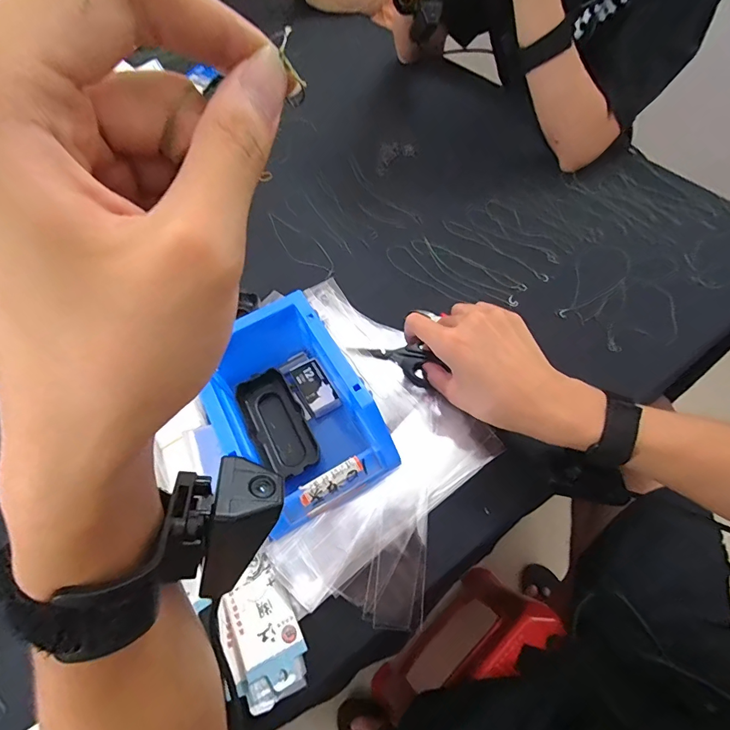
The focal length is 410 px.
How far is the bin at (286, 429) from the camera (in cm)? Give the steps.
Edge pixels: (237, 319), (339, 498)
Real size ≈ 19.7 cm
Apparent size = √((339 − 237)² + (498 − 319)²) = 206 px
Distance = focal length × real size / apparent size = 410 × 19.7 / 206 = 39.2 cm
